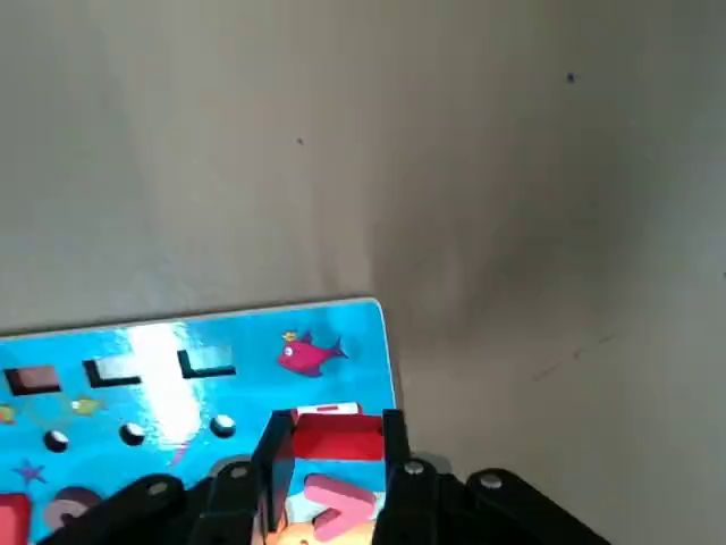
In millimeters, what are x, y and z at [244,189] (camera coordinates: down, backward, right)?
(-35, -180, -49)

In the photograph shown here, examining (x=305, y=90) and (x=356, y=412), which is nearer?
(x=305, y=90)

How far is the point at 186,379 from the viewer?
20.2cm

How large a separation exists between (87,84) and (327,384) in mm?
157

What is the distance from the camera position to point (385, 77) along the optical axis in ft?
0.543

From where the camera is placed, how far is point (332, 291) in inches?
7.45

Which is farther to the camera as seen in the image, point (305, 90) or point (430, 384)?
point (430, 384)

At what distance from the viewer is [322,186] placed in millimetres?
178

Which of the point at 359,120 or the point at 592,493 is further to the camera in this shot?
the point at 592,493

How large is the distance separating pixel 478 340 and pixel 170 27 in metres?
0.175

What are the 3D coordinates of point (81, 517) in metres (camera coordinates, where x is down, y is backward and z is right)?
(0.052, -0.093, -0.060)

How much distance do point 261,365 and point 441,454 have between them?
3.73 inches

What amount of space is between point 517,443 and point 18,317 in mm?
238

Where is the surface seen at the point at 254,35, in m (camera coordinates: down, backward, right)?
(-0.090, -0.164, -0.041)

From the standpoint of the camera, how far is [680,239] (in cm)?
17.5

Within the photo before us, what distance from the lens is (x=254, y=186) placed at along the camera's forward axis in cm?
17.9

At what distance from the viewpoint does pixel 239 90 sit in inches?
6.68

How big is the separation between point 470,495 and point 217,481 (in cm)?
6.0

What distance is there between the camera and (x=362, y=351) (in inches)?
7.57

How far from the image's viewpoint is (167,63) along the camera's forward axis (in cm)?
16.8

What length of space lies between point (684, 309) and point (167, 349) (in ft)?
0.737
